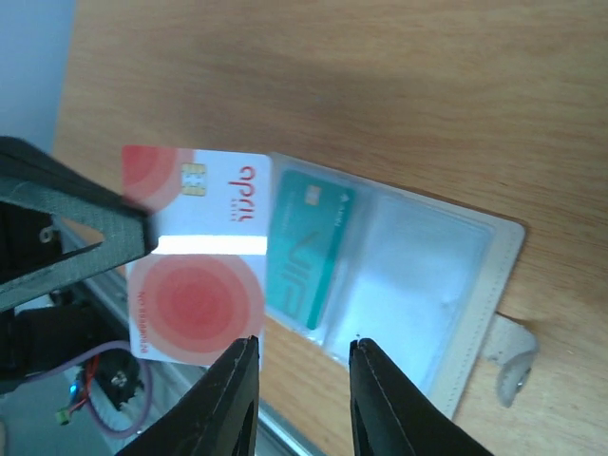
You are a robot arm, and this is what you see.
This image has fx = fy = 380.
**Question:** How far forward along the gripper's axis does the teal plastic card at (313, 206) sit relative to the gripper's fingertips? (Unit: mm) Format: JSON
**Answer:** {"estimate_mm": 133}

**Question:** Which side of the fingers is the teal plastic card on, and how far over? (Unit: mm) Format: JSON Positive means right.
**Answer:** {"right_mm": 6}

